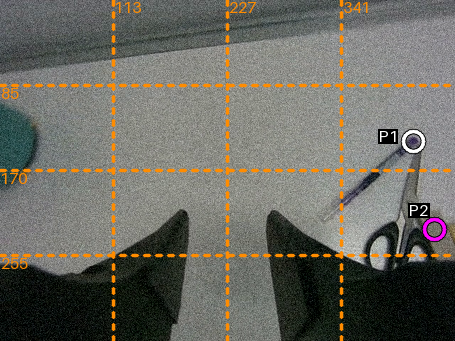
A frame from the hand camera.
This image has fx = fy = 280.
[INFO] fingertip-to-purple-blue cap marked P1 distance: 10.8 inches
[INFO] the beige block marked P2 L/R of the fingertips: right
